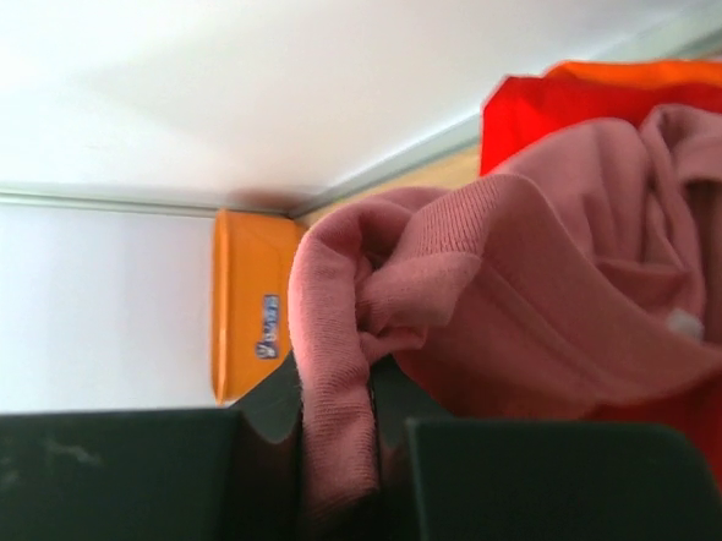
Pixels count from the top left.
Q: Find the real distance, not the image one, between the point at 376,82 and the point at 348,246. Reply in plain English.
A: Estimated: 14.1 in.
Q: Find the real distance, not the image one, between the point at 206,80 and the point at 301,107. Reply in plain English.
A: Estimated: 4.0 in.
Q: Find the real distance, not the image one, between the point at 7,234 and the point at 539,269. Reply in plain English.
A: Estimated: 43.2 in.
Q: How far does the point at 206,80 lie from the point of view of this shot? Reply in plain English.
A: 16.6 in from the camera.
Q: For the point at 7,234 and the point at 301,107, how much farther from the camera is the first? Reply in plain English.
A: It's 17.3 in farther away.
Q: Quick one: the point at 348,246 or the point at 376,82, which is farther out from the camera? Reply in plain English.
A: The point at 376,82 is farther.
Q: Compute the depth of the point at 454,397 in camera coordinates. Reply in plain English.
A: It's about 5.4 in away.
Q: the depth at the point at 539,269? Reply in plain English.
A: It's roughly 5.1 in from the lens.
